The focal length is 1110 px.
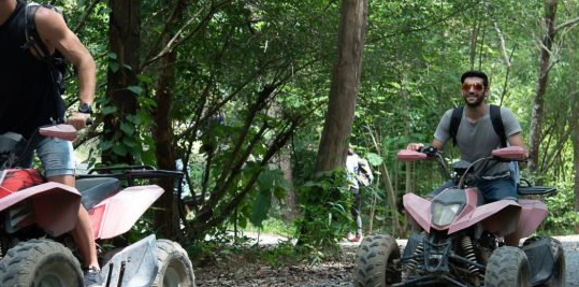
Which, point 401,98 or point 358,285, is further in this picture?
point 401,98

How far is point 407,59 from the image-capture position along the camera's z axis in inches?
703

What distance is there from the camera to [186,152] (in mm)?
15617

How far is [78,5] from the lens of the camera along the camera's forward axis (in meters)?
13.3

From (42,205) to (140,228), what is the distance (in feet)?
14.7

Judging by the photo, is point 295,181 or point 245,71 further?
point 295,181

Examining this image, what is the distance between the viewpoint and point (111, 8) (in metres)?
10.9

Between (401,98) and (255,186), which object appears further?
(401,98)

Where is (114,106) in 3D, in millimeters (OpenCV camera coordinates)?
(-1601, -334, 10144)

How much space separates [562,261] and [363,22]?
256 inches

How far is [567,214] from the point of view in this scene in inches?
1309

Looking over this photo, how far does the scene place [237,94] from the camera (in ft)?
51.1

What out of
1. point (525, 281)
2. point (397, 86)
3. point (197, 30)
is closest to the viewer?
point (525, 281)

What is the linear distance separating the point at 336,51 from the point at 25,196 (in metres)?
9.80

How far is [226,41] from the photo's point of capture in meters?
15.0

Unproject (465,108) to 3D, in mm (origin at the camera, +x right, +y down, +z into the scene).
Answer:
(1503, -302, 9499)

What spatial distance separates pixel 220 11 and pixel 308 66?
6.72ft

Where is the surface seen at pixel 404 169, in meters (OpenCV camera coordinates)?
(3.58, 0.80, 34.69)

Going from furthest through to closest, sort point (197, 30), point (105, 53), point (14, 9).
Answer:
point (197, 30), point (105, 53), point (14, 9)

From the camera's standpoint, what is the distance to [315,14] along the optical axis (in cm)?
1565

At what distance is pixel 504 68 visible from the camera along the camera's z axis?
3401 cm

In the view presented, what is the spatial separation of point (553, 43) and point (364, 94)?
1423 centimetres

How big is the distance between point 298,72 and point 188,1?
260cm
